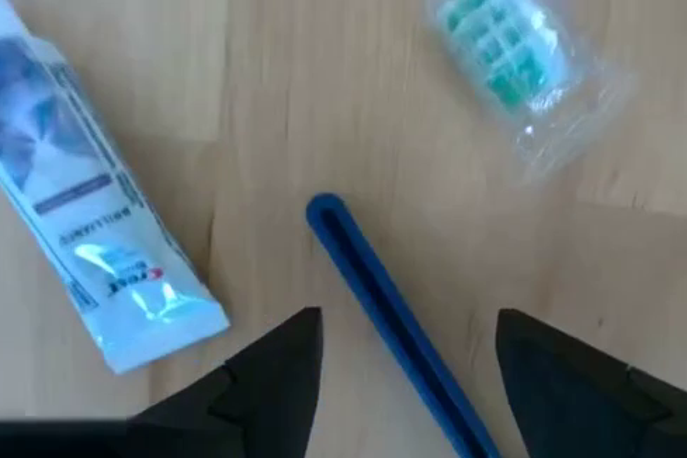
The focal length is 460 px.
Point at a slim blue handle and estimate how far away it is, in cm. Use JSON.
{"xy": [381, 304], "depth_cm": 11.9}
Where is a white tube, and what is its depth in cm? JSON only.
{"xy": [65, 183], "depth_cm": 10.4}
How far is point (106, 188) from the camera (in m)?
0.11
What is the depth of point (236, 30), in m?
0.11
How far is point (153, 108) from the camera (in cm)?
11.5
